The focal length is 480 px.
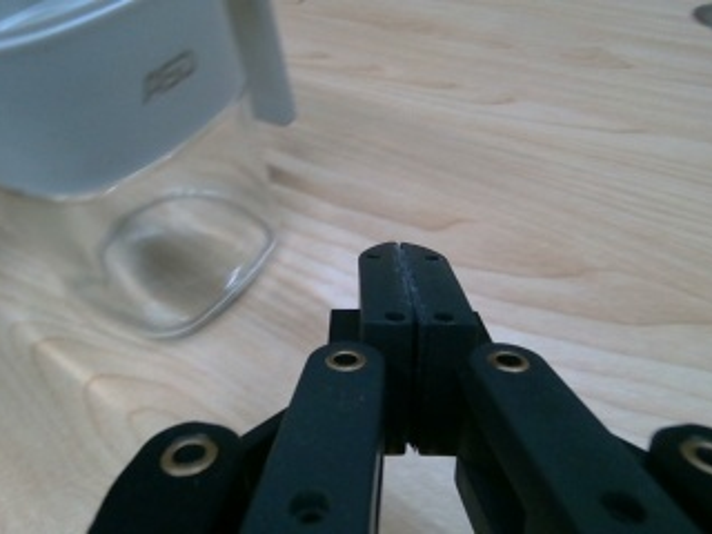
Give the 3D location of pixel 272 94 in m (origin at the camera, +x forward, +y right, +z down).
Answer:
(0.202, -0.035, -0.073)

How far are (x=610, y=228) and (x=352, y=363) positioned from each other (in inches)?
6.11

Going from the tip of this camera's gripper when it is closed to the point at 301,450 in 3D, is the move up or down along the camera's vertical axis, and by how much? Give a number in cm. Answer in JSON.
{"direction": "down", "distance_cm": 1.7}

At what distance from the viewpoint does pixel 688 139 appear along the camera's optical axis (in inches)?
8.70

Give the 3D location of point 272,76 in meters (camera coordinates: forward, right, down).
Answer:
(0.197, -0.034, -0.078)

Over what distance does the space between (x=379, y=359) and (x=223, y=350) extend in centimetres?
10.3

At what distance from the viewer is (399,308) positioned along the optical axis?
8.4 cm

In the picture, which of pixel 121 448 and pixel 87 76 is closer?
pixel 87 76

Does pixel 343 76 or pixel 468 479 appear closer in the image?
pixel 468 479

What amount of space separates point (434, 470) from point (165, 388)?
0.288ft

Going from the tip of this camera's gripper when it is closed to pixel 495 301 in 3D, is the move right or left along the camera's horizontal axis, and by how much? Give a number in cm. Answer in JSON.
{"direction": "right", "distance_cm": 4.1}

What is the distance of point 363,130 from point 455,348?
0.183 meters

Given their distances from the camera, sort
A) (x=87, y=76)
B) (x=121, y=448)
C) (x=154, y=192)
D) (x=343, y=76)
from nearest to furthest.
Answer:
1. (x=87, y=76)
2. (x=121, y=448)
3. (x=154, y=192)
4. (x=343, y=76)

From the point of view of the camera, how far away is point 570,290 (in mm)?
170

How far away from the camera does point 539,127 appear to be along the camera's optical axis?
233mm

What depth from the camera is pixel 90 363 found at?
6.37 inches

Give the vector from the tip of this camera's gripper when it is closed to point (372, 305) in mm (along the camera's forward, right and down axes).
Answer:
(-26, -5, 3)

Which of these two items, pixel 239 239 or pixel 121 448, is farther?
pixel 239 239

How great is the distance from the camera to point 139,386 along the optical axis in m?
0.155

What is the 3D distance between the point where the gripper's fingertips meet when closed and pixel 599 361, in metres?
0.084

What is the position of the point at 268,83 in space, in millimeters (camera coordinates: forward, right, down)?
(199, -36, -76)

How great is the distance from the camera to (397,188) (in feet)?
0.692

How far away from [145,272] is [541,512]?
172mm

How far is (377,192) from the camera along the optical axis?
0.209 m

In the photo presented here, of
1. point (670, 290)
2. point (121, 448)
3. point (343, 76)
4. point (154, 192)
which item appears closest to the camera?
point (121, 448)

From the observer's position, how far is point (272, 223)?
20.0 centimetres

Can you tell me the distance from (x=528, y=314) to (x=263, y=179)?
0.417 ft
